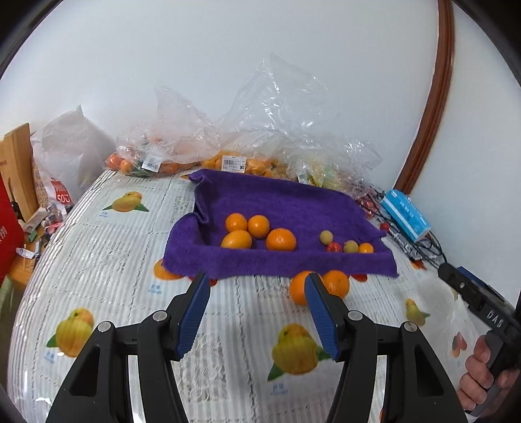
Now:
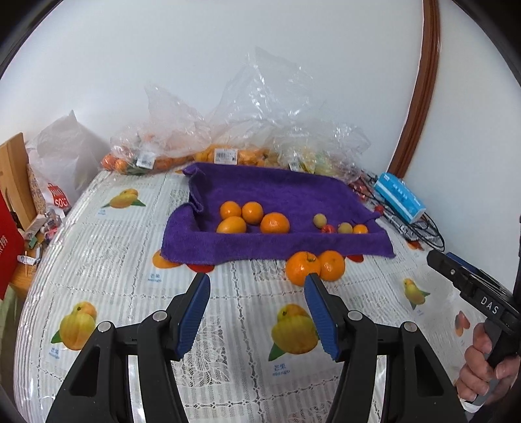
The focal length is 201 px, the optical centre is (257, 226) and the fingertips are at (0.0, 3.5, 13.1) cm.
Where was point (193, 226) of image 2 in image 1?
[197, 238]
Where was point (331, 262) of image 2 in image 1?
[336, 283]
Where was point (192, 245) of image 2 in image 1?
[195, 258]
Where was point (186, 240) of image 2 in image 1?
[189, 252]
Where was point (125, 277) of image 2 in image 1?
[124, 285]
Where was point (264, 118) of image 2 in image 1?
[277, 128]
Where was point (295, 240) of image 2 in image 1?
[301, 258]
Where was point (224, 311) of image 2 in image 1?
[225, 328]
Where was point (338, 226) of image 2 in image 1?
[344, 244]
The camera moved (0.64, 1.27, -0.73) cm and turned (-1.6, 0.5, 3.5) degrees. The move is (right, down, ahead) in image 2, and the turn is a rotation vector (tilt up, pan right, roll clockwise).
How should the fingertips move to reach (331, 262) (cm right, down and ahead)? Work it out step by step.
Match in image 1: (336, 283)
Lens distortion: too large to triangulate
Depth ≈ 24.4 cm
Right of the camera ≈ 9.7 cm
Down from the camera ≈ 4.8 cm
Offset = (right, down, depth) - fingertips = (9.7, 4.8, 24.4) - (0.0, 3.5, 13.1) = (9.7, 1.3, 11.3) cm
Between the fingers? no
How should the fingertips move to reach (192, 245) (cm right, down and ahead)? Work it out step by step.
Match in image 1: (195, 258)
Lens distortion: too large to triangulate
Depth ≈ 22.9 cm
Right of the camera ≈ -7.7 cm
Down from the camera ≈ 2.3 cm
Offset = (right, down, depth) - fingertips = (-7.7, 2.3, 22.9) - (0.0, 3.5, 13.1) = (-7.7, -1.2, 9.8) cm
Between the fingers? no
